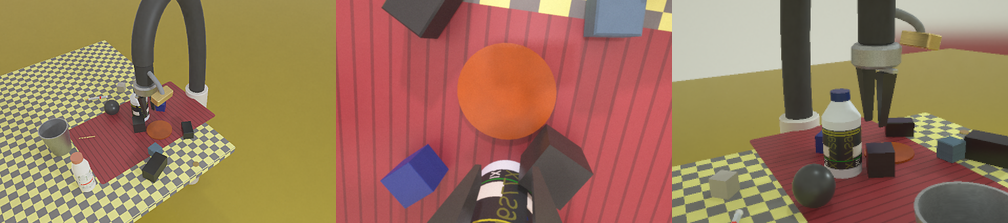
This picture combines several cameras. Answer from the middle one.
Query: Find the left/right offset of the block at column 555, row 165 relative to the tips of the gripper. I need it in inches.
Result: 1.3in to the right
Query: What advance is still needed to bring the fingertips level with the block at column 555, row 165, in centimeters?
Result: 2.4cm
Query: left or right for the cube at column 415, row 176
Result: left
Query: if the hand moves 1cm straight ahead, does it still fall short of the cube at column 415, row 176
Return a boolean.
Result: true
